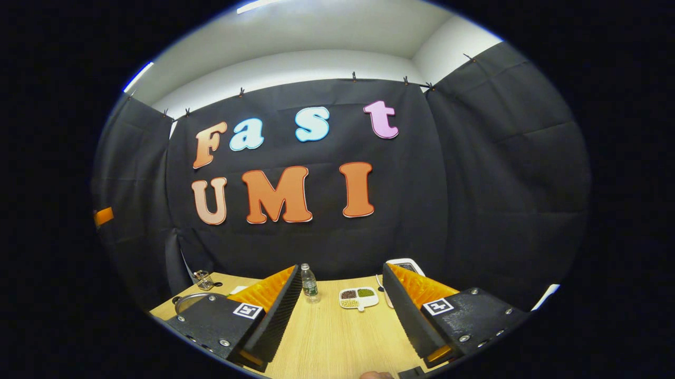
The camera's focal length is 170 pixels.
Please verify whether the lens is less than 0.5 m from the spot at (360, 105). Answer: no
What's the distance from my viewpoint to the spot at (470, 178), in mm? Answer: approx. 652 mm
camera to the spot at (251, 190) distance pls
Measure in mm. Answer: approx. 782 mm
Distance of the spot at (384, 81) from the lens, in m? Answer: approx. 0.843 m
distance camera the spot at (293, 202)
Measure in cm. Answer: approx. 79.5 cm
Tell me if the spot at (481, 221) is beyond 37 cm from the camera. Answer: yes
